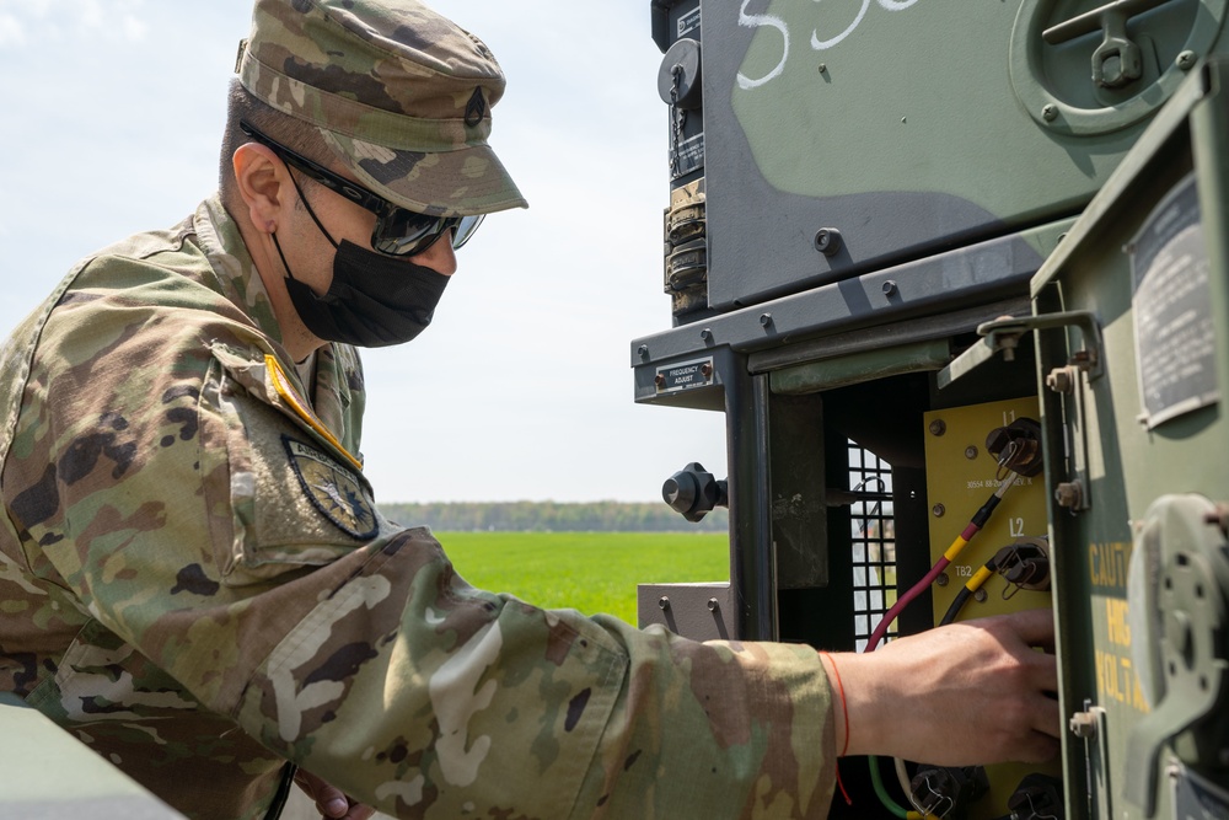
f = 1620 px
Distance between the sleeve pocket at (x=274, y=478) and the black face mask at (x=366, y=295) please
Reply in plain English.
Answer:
The black face mask at (x=366, y=295) lies at a distance from the sleeve pocket at (x=274, y=478) of about 12.0 inches.
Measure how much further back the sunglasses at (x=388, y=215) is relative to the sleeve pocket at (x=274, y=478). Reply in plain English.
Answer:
The distance from the camera to the sunglasses at (x=388, y=215) exceeds that to the sleeve pocket at (x=274, y=478) by 9.9 inches.
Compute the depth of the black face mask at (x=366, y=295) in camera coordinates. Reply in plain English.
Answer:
The camera is separated from the black face mask at (x=366, y=295) by 46.1 inches.
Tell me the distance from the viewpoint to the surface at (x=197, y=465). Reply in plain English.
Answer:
From the lens, the surface at (x=197, y=465) is about 35.0 inches away.
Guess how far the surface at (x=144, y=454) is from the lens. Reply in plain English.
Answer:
Measured from the camera, the surface at (x=144, y=454) is 35.3 inches away.
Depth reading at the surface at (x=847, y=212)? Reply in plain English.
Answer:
Looking through the camera, the surface at (x=847, y=212) is about 42.1 inches away.
